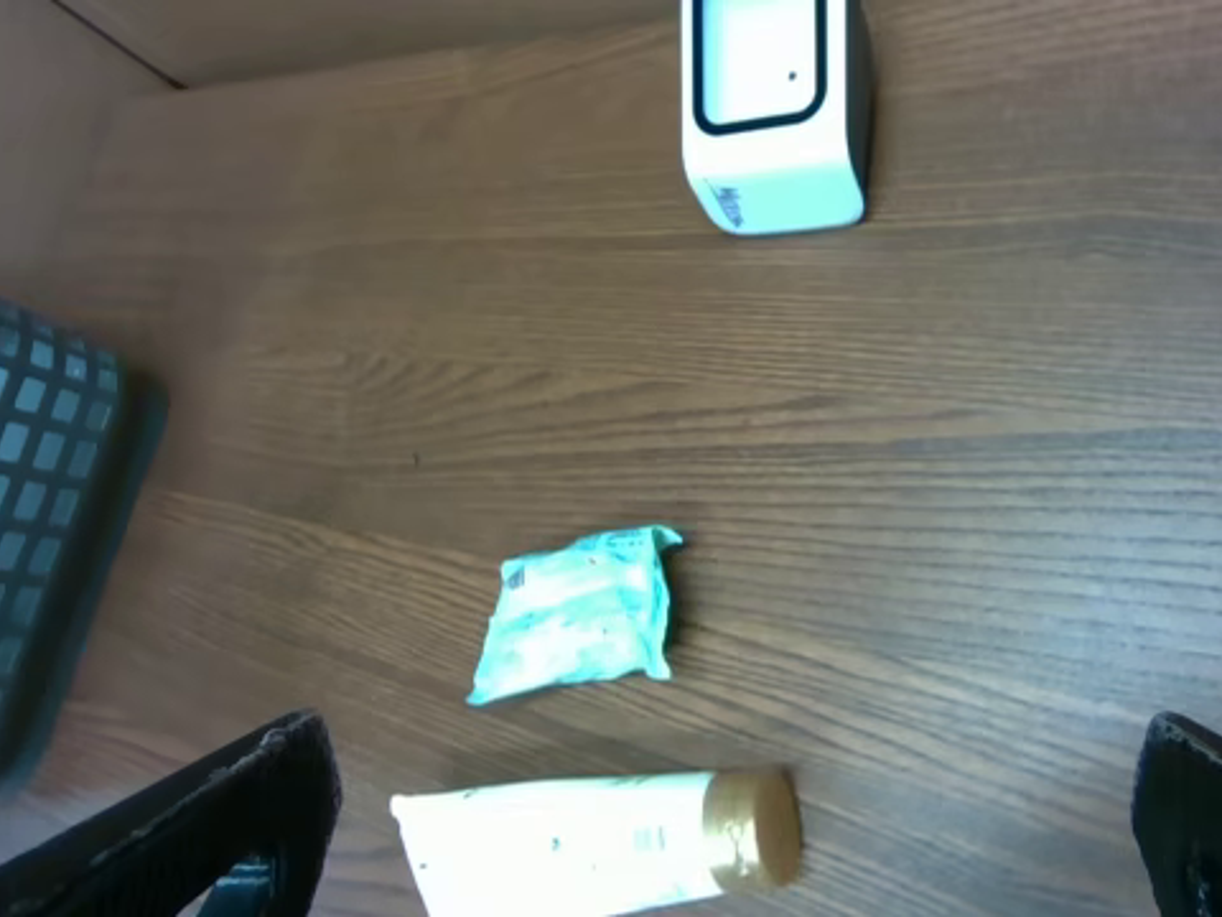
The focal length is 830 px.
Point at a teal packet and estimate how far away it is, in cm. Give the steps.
Pixel: (581, 610)
Edge pixels: (564, 548), (582, 682)
Span in pixels = sqrt((582 - 564)^2 + (682 - 548)^2) = 135 px
True span: about 6.9 cm
Distance = focal length * true span / span in pixels = 830 * 6.9 / 135 = 42.4 cm
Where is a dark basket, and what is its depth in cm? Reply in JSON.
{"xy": [44, 416], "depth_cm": 58.1}
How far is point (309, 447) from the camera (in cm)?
58.3
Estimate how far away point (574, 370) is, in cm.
50.0
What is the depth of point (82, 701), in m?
0.61
